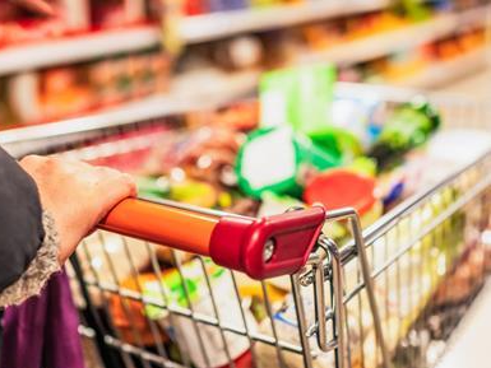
the green package near [279, 162] ↔ the surface at [15, 205] distance: 0.8 m.
the grocery product near [205, 302]/the lace sleeve cuff near [33, 270] closer to camera: The lace sleeve cuff.
the red plastic handle end cap near [267, 242] distance from viewpoint: 1.1 m.
distance from camera to the green package near [279, 162]: 1.8 m.
farther object (the surface at [305, 84] | the surface at [360, 252]): The surface at [305, 84].
the surface at [15, 205] depth from viewpoint: 1.1 m.
depth to the surface at [115, 209]: 1.3 m.
